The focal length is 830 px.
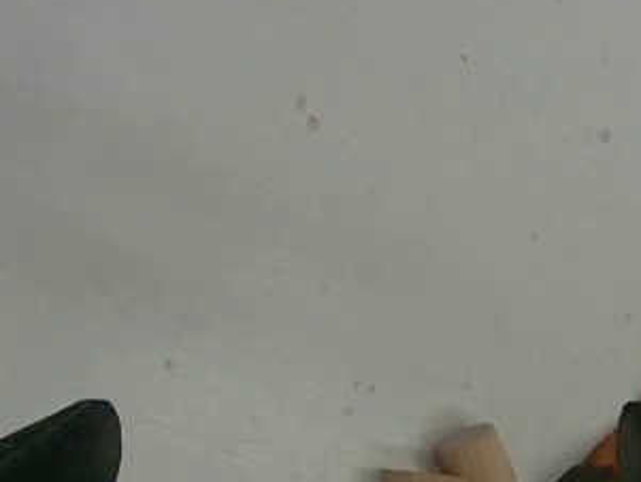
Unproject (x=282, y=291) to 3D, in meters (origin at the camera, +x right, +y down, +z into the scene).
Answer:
(-0.017, 0.023, 0.382)

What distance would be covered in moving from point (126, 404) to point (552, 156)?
26.2 centimetres

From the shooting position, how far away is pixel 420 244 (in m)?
0.41

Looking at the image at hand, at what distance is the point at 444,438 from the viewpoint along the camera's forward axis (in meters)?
0.40

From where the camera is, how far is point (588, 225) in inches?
17.99

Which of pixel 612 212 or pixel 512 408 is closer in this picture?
pixel 512 408

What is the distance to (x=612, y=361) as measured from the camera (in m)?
0.45

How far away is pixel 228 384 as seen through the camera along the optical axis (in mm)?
364

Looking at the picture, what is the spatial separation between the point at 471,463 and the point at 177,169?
0.19 meters

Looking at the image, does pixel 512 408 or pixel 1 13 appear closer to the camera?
pixel 1 13

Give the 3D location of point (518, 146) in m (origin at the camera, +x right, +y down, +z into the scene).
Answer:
(0.108, -0.051, 0.451)

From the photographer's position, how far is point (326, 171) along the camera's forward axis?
15.88 inches

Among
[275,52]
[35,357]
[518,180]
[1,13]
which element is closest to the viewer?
[35,357]

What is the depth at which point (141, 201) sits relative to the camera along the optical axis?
36.8 centimetres

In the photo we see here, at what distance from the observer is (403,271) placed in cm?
40.8

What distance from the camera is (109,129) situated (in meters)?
0.37

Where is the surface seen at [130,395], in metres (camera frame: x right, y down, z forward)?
(-0.078, 0.064, 0.348)

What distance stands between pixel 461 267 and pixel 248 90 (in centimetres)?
13.5

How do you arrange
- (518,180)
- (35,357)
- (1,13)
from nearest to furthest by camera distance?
(35,357)
(1,13)
(518,180)

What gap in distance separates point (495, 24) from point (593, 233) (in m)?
0.13

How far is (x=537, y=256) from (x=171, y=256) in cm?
19.5

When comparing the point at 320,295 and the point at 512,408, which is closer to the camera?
the point at 320,295

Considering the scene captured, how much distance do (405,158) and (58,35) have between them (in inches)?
6.58
